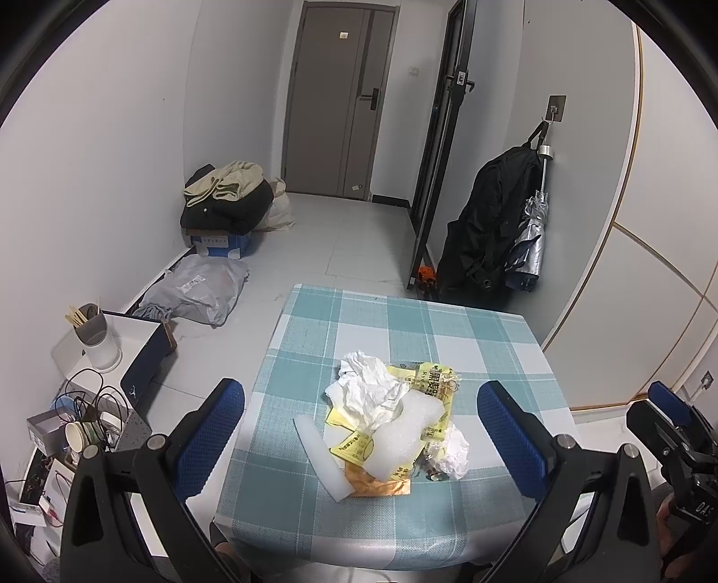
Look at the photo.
Say how much deeper pixel [323, 173] sits than pixel [402, 403]. Measure in metres. Number only. -> 2.04
What is the depth value of pixel [405, 115] in metres? Number only. -> 1.88
quick q: pixel [505, 516] farther from cam than pixel [388, 251]? (yes/no) -> no
